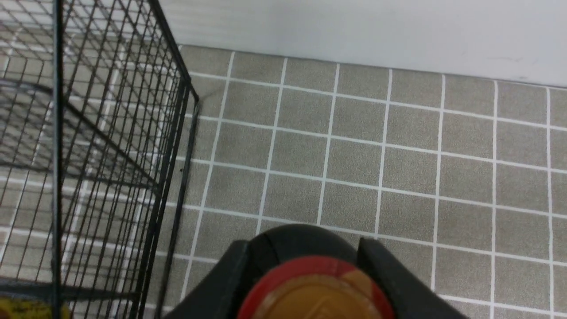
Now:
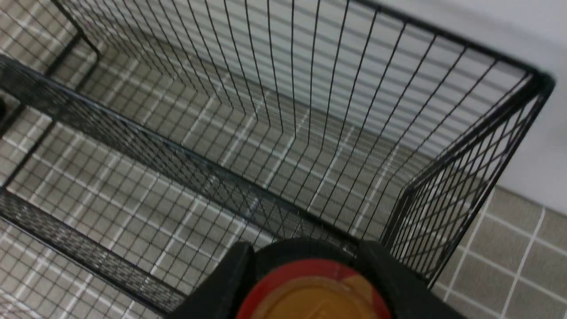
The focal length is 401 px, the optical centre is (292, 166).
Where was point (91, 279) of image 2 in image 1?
out of view
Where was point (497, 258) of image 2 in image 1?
[305, 126]
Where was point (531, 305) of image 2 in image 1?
[347, 157]
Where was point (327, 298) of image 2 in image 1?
moved
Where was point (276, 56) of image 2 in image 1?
out of view
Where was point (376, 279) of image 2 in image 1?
on the gripper
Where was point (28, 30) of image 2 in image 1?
out of view
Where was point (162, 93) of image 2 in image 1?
out of view
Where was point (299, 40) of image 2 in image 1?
out of view
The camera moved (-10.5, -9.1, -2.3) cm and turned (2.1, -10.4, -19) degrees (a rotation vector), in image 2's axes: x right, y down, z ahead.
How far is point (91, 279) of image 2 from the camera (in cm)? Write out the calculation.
Match in image 1: out of view, so can't triangulate
Estimated depth ≈ 37.9 cm
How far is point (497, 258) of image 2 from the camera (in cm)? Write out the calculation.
Match in image 1: (305, 126)
Lens distortion: small
Without the rotation = (305, 126) rotated by (-2.1, 10.4, 19) degrees = (388, 158)
Parallax in x = 388 - 497 = -109 px
Pixels from centre = 388 - 292 = 96 px
Depth = (focal length × move right - pixels from centre × move ahead) / parallax = (401 × (-10.5) - 96 × (-2.3)) / (-109) = (-4210.5 - (-220.8)) / (-109) = -3989.7 / (-109) = 36.6 cm
